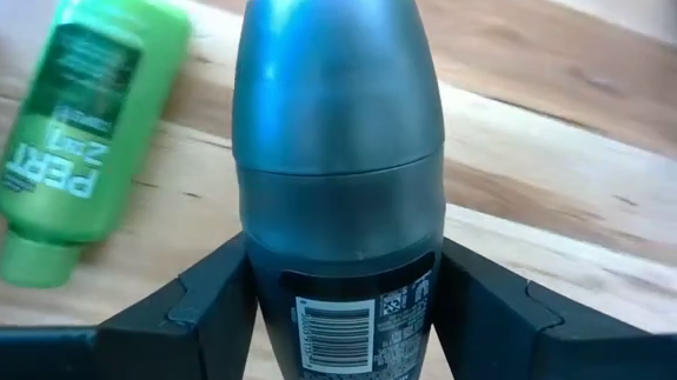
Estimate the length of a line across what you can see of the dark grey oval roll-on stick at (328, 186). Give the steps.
True size ≈ 4.1 cm
Edge pixels: (241, 188), (442, 185)
Size in the image = sqrt((442 - 241)^2 + (188 - 185)^2) = 201 px
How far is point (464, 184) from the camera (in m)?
0.16
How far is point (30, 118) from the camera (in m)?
0.12
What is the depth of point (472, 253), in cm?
8.4
